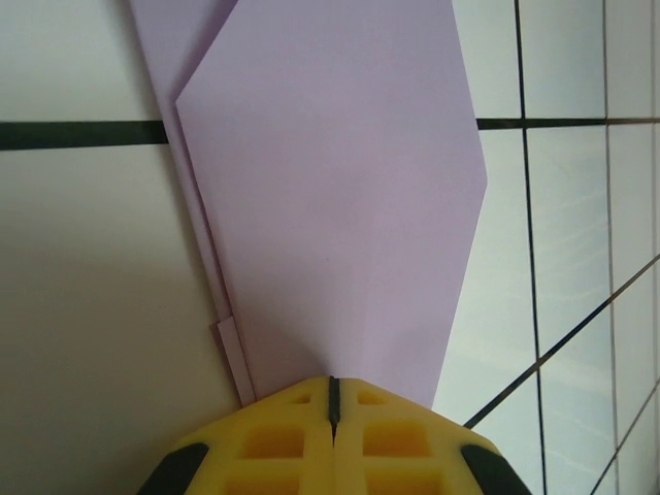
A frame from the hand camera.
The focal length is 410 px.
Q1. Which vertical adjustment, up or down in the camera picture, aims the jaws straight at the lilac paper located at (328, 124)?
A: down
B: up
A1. B

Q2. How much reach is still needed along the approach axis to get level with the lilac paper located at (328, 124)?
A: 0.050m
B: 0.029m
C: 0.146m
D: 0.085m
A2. B

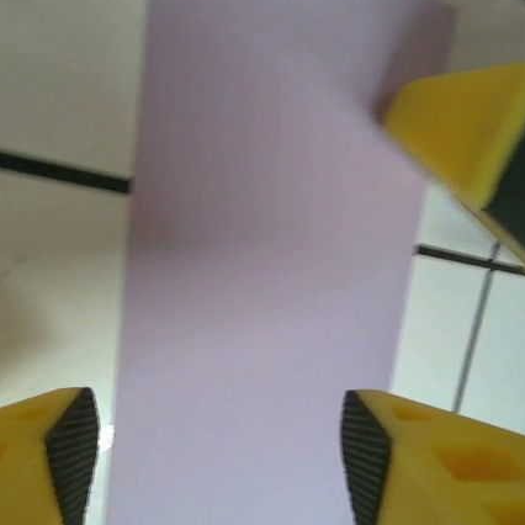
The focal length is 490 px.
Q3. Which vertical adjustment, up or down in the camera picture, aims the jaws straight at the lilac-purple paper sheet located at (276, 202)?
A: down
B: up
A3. B

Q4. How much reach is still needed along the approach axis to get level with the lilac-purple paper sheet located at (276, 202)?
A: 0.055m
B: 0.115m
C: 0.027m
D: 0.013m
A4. A

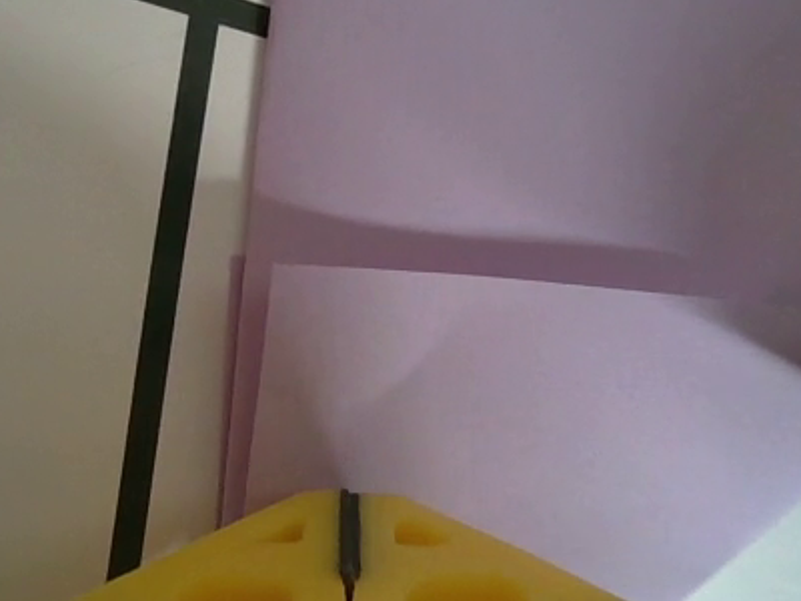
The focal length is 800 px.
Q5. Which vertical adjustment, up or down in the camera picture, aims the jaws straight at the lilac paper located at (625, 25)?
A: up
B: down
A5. A

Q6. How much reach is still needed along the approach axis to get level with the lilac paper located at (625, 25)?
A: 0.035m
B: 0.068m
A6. B

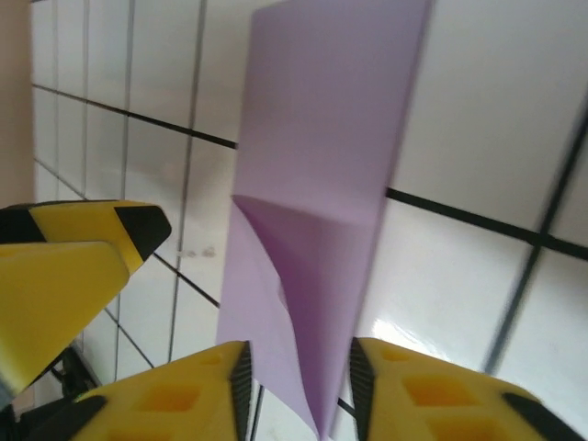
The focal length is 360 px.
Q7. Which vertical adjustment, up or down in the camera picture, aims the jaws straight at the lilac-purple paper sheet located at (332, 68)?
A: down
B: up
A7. B

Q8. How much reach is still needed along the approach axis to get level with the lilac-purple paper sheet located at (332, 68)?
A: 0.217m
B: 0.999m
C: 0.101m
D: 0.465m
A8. C

